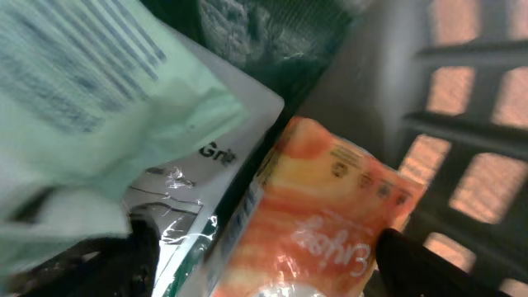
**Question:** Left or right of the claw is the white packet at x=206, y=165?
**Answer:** Left.

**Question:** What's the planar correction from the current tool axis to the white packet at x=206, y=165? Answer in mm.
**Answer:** Left 18 millimeters, then up 29 millimeters.

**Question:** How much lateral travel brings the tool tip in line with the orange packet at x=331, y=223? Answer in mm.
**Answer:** Right 22 millimeters.

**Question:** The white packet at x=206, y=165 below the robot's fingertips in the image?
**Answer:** No.

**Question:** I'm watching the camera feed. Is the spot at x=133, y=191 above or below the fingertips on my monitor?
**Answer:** Above.

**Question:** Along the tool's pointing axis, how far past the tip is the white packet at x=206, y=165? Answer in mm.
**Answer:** Approx. 5 millimeters.

